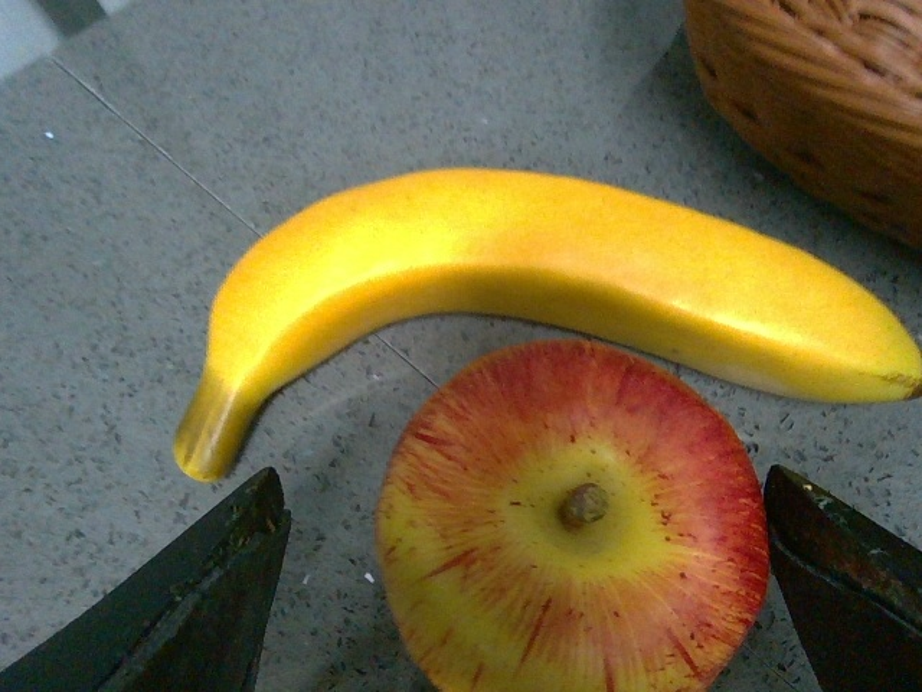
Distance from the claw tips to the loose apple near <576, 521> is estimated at 1.6 centimetres.
